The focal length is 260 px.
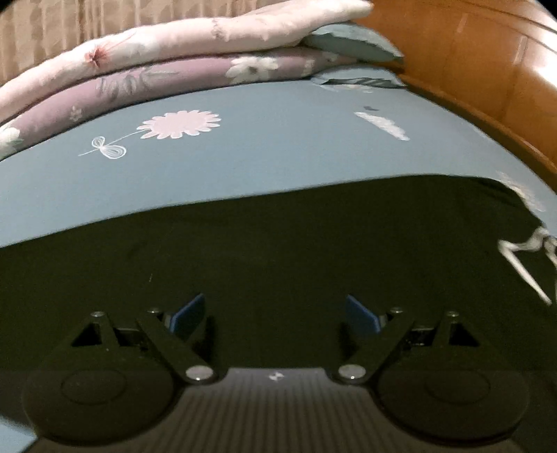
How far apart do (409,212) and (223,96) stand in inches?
19.51

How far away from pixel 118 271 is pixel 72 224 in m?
0.111

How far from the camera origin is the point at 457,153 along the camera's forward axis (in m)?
0.441

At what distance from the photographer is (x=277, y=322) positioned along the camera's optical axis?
0.565ft

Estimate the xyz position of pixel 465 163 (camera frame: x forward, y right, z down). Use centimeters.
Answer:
(41.0, 38.7, -14.8)

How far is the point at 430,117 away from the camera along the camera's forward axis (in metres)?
0.602

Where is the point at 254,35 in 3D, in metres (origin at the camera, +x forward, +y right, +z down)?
(0.558, -0.057, -0.553)

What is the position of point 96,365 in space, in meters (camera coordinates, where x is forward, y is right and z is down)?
(0.053, -0.049, 0.036)

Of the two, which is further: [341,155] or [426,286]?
[341,155]

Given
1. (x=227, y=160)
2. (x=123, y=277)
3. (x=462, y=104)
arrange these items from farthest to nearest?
(x=462, y=104) → (x=227, y=160) → (x=123, y=277)

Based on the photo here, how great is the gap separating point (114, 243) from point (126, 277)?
0.140ft

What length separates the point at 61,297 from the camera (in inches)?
6.28

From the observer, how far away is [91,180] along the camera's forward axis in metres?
0.284

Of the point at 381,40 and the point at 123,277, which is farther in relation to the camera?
the point at 381,40

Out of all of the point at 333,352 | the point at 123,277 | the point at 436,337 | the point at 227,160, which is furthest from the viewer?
the point at 227,160

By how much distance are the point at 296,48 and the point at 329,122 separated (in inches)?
17.53

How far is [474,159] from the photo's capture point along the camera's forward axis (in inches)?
17.37

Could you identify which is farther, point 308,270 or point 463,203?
point 463,203

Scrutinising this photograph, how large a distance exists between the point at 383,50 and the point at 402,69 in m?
0.185

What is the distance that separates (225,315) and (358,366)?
0.125 m

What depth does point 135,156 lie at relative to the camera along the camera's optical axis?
0.326 meters

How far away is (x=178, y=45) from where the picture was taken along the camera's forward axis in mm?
497

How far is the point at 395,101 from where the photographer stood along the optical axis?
663mm
